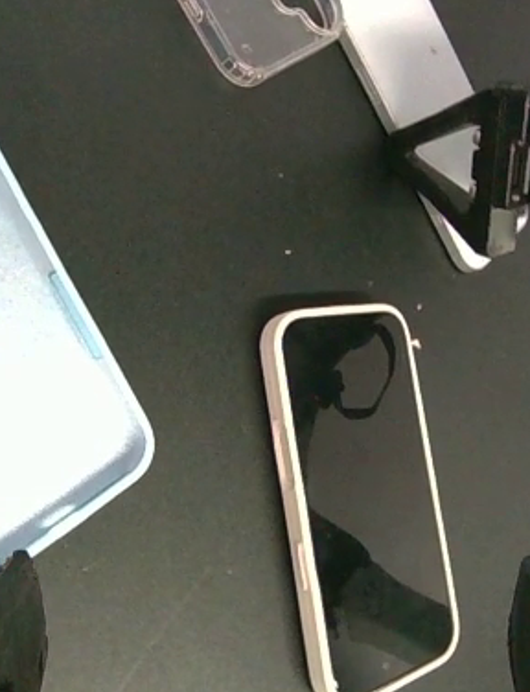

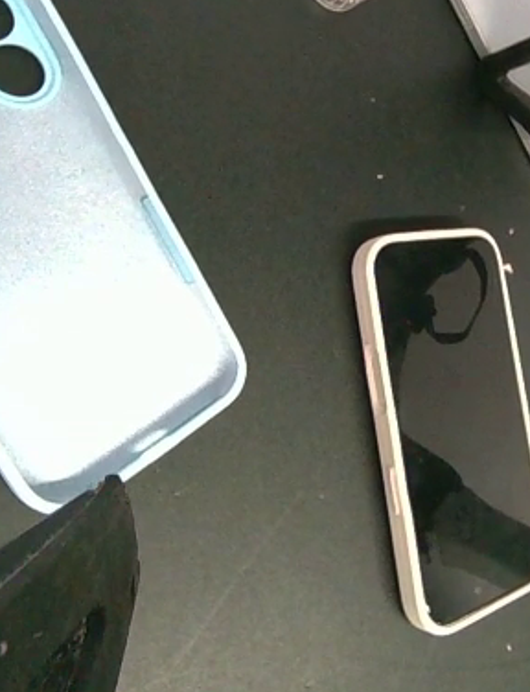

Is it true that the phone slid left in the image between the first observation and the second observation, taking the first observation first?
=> No.
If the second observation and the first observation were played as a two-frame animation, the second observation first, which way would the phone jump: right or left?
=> Left.
